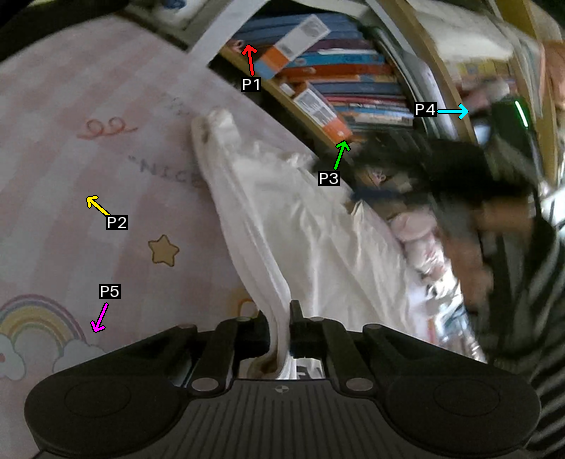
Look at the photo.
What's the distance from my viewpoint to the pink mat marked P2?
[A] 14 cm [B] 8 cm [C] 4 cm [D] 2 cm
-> A
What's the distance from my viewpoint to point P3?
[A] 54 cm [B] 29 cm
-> A
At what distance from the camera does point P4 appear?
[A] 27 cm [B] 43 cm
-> B
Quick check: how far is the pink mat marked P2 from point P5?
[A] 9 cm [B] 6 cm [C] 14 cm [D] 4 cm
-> A
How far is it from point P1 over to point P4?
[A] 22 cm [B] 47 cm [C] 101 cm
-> B
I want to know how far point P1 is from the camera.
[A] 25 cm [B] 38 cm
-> B
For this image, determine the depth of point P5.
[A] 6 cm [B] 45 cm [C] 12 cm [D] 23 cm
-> C
